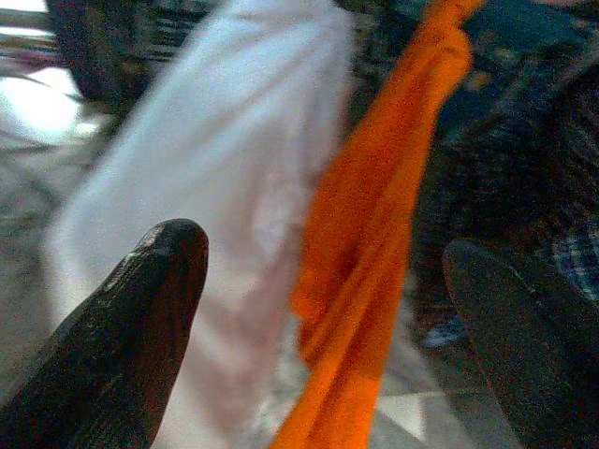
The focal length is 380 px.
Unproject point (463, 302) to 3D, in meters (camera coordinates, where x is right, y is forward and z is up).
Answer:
(0.039, 0.093, -0.020)

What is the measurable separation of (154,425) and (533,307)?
75 millimetres

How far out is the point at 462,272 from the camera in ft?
0.307

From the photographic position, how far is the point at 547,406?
6.4 centimetres

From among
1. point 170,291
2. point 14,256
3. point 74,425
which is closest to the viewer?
point 74,425

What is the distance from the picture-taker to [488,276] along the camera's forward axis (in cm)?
8.2

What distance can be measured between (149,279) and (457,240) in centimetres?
7.6

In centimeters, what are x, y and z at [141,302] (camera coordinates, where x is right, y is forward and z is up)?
(-2.7, 6.3, -1.3)

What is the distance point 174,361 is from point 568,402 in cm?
7.3

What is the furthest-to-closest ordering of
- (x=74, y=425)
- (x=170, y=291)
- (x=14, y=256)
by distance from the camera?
(x=14, y=256) → (x=170, y=291) → (x=74, y=425)

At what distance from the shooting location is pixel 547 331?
2.49 inches

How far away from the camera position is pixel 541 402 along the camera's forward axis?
0.065 m

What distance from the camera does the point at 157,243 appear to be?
0.255 feet

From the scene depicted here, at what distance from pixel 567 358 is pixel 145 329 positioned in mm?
68

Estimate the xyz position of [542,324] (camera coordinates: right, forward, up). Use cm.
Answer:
(4.1, 6.4, -1.7)

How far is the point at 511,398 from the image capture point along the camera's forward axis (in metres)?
0.073

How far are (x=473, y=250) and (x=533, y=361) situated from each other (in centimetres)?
3.0

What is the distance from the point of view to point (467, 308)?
91 mm

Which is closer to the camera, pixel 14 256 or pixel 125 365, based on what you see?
pixel 125 365

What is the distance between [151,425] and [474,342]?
72 mm

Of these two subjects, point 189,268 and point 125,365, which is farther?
point 189,268

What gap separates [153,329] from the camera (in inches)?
2.60

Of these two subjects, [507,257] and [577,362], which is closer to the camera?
[577,362]
